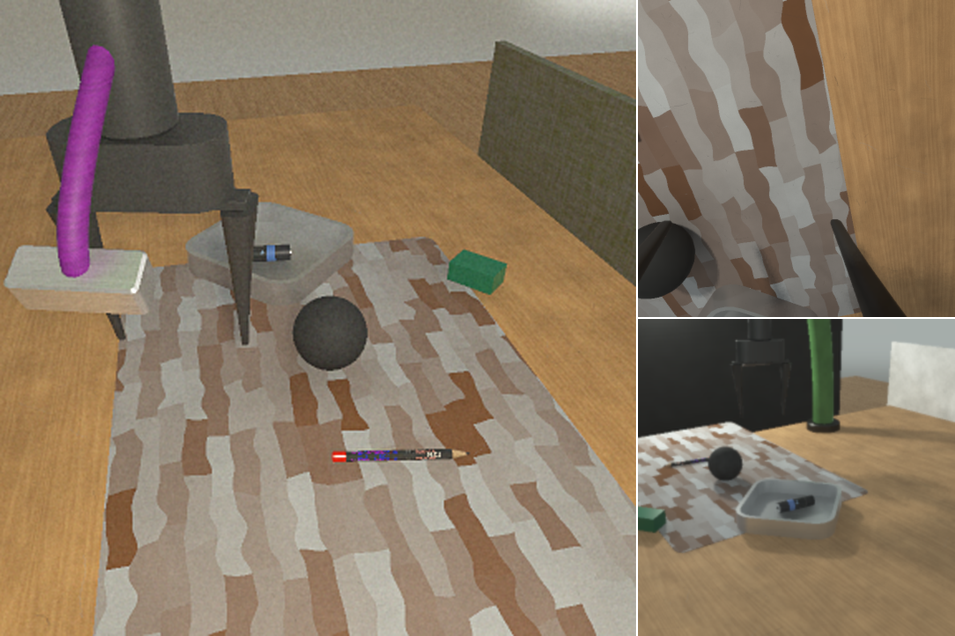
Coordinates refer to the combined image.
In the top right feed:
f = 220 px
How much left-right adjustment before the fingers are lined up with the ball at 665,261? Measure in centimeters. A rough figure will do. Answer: 8 cm to the left
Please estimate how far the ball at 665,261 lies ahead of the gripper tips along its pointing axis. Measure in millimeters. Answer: 45 mm
